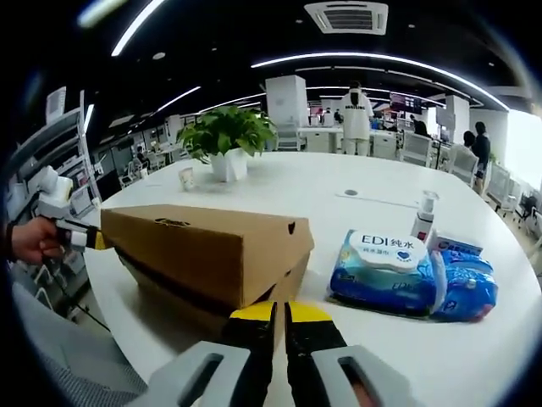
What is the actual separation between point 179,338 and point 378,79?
22.232 feet

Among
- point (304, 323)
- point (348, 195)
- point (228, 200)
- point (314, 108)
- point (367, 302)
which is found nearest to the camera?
point (304, 323)

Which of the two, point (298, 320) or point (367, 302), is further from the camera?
point (367, 302)

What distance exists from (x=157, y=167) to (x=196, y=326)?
18.932 ft

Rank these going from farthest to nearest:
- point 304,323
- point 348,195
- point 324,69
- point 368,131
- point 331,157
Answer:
point 324,69 > point 368,131 > point 331,157 > point 348,195 > point 304,323

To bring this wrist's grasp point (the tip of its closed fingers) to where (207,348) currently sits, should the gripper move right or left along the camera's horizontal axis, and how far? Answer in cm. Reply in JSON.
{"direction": "left", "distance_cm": 4.1}

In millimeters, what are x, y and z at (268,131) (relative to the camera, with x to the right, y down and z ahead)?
(-44, -337, 628)

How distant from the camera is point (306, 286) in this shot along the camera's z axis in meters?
0.242

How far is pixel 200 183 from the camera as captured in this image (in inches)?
28.38

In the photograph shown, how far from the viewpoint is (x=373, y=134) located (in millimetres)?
2457

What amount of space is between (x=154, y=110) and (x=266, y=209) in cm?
650.5

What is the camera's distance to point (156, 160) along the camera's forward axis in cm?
424.6

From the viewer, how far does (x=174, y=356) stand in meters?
0.145

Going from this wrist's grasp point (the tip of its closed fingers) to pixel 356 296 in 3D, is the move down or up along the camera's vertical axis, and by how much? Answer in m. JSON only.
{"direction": "down", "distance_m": 0.041}

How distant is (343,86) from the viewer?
450.4 cm

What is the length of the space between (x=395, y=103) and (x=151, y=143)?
6872mm

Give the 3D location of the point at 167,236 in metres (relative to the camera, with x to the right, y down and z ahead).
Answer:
(-0.081, 0.013, 0.110)

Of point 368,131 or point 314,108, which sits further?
point 314,108

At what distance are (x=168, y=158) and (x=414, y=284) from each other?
575.3 cm

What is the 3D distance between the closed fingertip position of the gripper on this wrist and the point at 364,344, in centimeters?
12.6

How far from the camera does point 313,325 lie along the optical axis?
0.078 metres

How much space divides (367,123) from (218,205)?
2619 millimetres

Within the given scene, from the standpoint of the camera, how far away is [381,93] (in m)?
4.173

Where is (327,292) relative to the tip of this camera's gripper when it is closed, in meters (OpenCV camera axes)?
(0.053, 0.047, 0.099)

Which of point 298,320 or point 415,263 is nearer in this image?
point 298,320

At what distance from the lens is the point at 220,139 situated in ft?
1.658

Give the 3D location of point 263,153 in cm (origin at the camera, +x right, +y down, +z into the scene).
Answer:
(-11.3, -44.9, 116.2)
